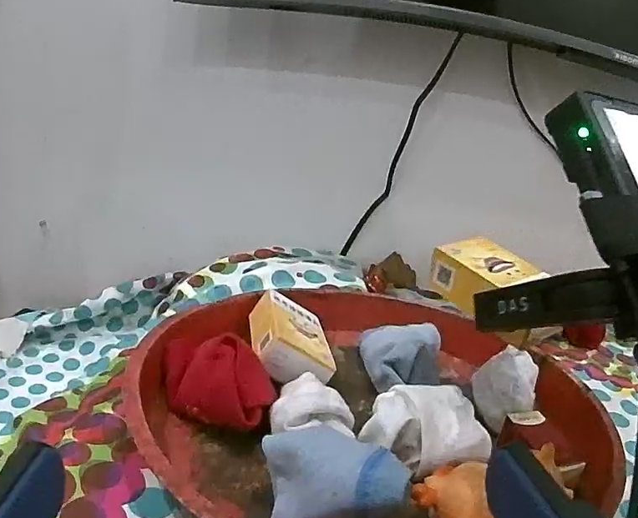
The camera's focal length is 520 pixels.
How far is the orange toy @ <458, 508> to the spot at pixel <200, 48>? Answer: Somewhere around 57.5 centimetres.
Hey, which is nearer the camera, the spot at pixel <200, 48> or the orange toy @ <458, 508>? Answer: The closer one is the orange toy @ <458, 508>.
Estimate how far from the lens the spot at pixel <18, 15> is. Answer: 60.8 centimetres from the camera.
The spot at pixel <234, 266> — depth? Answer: 54.6 centimetres or so.
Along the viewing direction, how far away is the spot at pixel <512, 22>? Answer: The camera is 43.7 centimetres from the spot at pixel <512, 22>.
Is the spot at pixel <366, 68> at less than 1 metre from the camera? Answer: Yes
